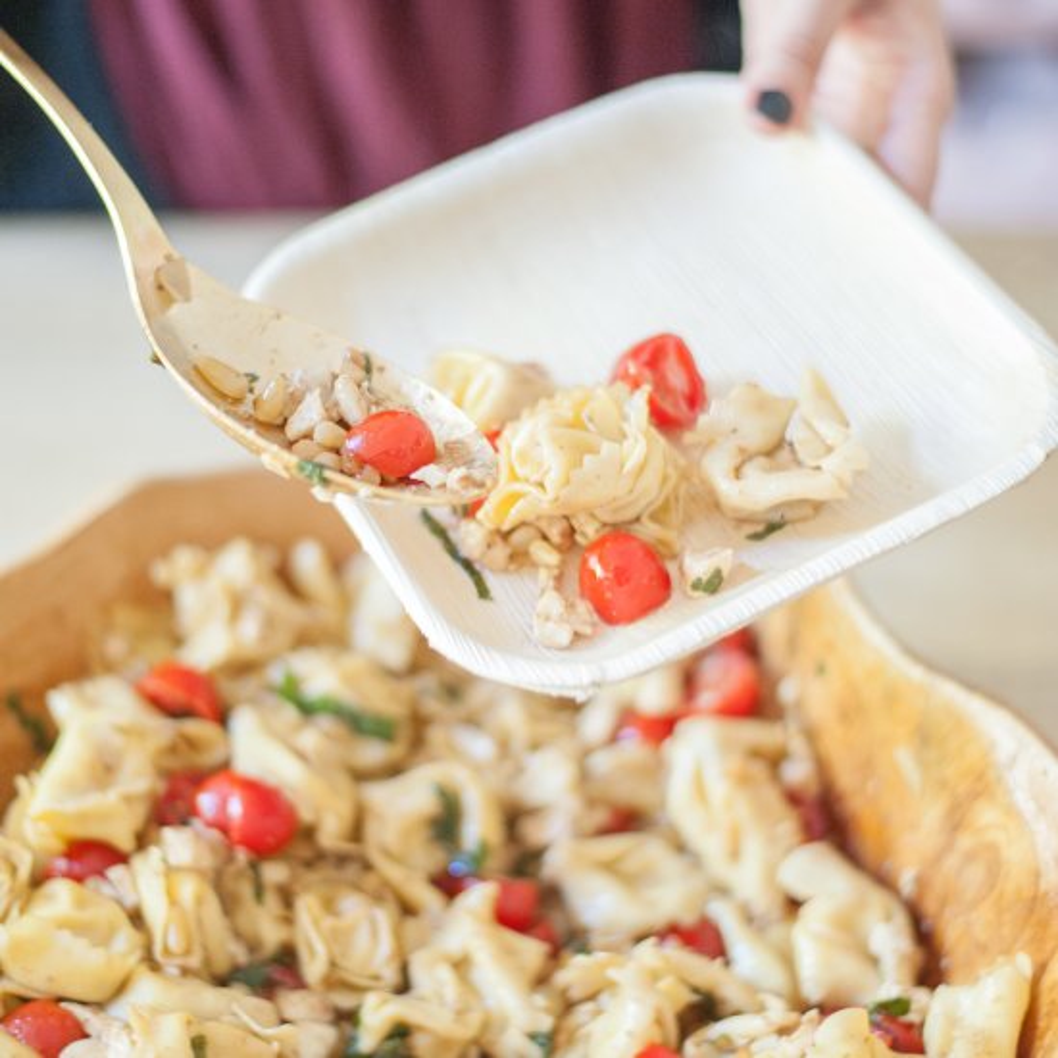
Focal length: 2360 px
Q1. Give the depth of the red tomato @ column 247, row 812 relative to the camera.
A1. 52.8 cm

Q2. Checking: how far is the green herb @ column 337, row 710 from my camera right now?
A2. 56.3 cm

Q3. The tortellini @ column 589, row 468 — depth?
A3. 47.3 cm

Q4. how far away is the point at column 49, row 489 from the camera in this shot
A4. 66.0 cm

Q5. Give me the range from the camera to the point at column 905, row 689.
A5. 52.3 cm

Q6. Find the distance between the point at column 618, row 218 and the camera.
A6. 55.3 cm

